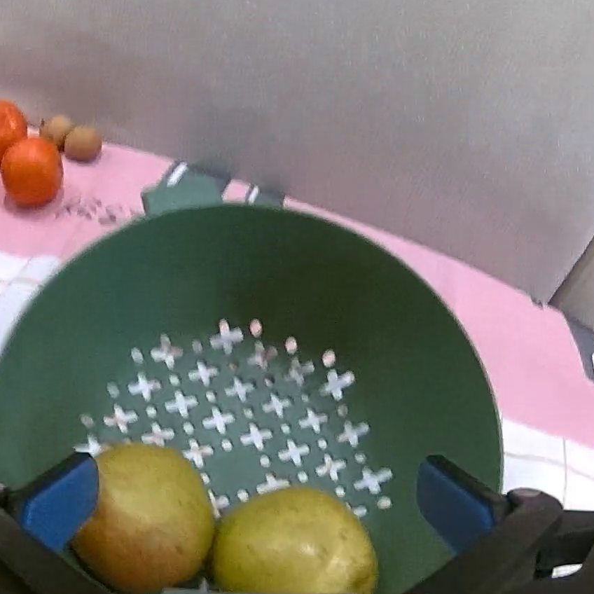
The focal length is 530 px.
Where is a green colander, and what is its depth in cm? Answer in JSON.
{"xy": [265, 342], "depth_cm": 27.5}
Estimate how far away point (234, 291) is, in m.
0.254
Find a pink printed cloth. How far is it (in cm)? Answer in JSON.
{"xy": [588, 428], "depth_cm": 28.1}
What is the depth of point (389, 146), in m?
0.323
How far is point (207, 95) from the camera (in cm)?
32.8
